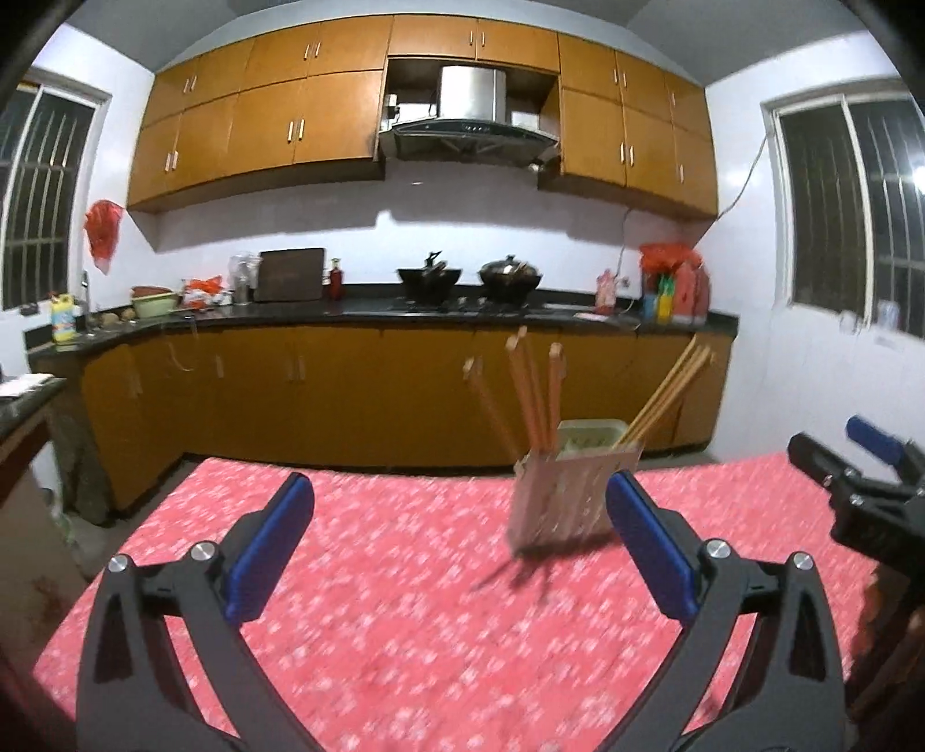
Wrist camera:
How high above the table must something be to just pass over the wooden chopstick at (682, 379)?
25.2 cm.
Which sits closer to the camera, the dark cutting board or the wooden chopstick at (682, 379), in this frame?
The wooden chopstick.
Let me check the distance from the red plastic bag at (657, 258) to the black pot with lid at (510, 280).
104.5 cm.
